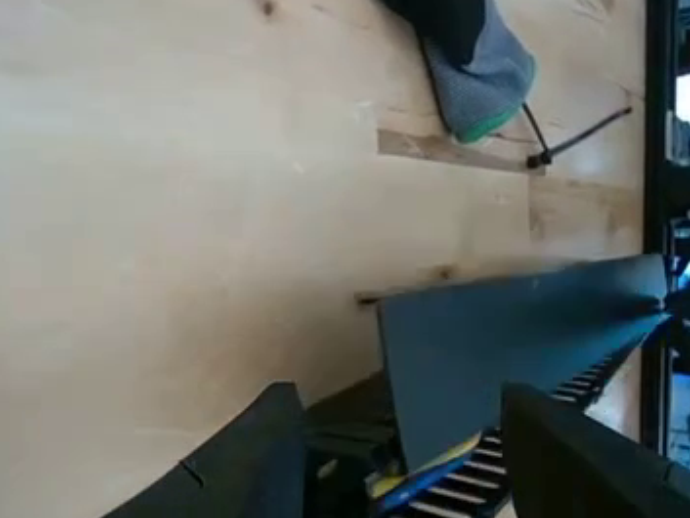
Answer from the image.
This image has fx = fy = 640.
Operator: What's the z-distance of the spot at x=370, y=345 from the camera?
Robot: The distance from the camera to the spot at x=370, y=345 is 23.9 cm.
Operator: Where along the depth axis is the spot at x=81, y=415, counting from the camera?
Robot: The distance between the lens and the spot at x=81, y=415 is 14.2 cm.
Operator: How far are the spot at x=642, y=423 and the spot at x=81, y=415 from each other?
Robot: The direct distance between the spot at x=642, y=423 and the spot at x=81, y=415 works out to 66.4 cm.
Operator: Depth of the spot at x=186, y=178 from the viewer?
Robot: Measured from the camera, the spot at x=186, y=178 is 16.7 cm away.
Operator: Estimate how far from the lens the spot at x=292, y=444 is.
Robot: Seen from the camera, the spot at x=292, y=444 lies at a depth of 8.1 cm.
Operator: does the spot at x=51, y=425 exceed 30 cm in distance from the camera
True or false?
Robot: false
